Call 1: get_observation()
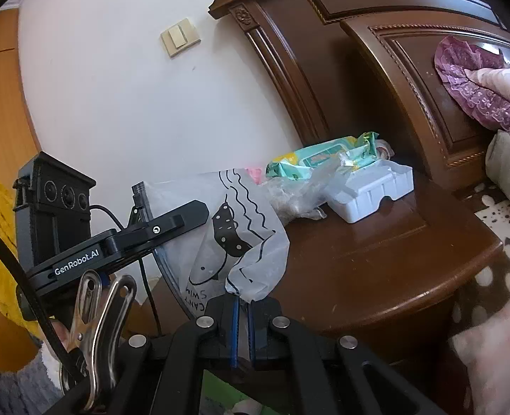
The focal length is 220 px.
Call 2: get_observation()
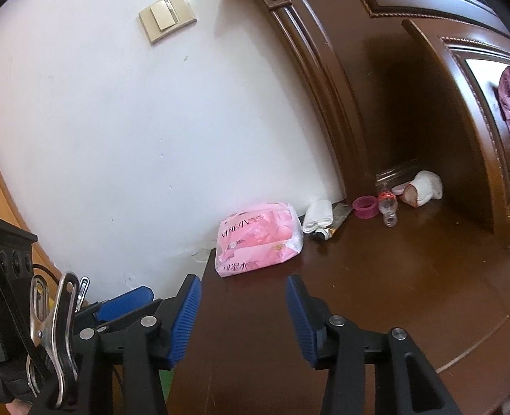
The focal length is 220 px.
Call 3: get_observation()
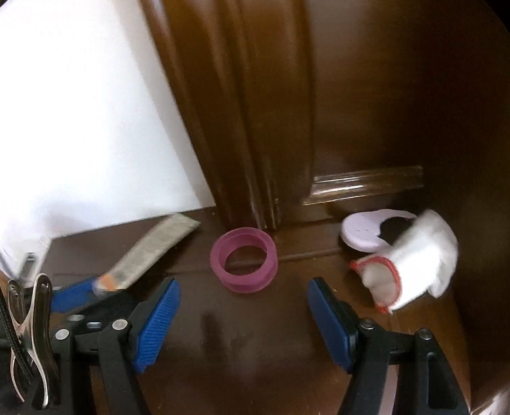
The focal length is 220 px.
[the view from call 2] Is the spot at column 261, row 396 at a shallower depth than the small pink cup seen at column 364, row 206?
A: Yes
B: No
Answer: A
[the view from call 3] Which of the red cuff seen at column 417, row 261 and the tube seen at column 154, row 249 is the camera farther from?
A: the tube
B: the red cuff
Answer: A
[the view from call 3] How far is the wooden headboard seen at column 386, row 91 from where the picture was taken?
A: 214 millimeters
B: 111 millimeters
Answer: B
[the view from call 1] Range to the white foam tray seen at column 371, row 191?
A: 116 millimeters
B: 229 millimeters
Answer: B
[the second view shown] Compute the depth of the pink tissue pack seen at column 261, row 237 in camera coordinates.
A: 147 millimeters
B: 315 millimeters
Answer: B
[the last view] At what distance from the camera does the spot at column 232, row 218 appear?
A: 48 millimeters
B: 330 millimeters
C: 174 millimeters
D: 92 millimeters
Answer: C
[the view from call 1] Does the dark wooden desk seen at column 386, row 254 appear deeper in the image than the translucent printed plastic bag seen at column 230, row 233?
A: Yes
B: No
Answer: A
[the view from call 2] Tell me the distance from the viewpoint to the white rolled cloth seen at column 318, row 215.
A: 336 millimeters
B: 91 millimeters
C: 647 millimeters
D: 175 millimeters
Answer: A
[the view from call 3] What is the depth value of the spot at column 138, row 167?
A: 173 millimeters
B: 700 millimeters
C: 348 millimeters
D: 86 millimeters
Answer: A
